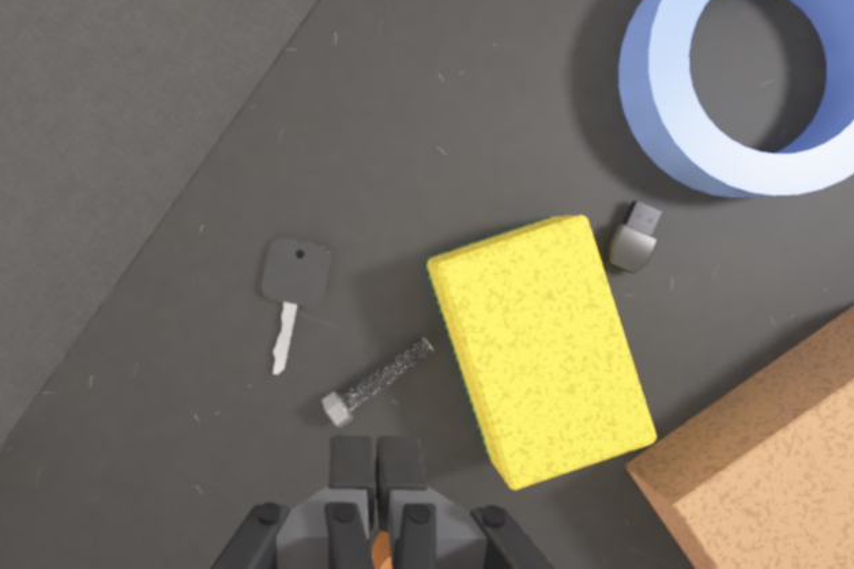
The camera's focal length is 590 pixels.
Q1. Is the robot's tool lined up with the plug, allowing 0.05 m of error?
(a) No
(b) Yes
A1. (a)

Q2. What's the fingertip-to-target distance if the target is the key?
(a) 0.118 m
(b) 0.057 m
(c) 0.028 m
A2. (a)

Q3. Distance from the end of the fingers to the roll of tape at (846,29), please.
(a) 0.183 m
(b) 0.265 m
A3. (b)

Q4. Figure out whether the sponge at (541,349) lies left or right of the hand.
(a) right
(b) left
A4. (a)

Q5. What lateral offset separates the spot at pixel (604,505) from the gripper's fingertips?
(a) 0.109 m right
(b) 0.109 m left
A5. (a)

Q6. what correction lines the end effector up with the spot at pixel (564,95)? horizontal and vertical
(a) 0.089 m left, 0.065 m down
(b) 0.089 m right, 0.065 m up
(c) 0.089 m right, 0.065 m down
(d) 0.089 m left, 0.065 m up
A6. (b)

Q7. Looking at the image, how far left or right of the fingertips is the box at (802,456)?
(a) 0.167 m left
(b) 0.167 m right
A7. (b)

